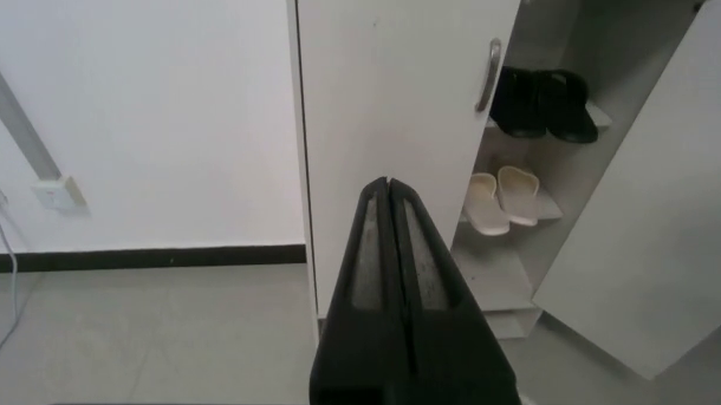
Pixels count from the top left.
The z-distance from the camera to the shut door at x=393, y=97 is 21.0 inches.
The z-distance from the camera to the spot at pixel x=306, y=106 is 20.6 inches.
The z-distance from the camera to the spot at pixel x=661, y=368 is 30.7 inches.
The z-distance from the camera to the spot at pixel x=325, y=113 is 21.0 inches.
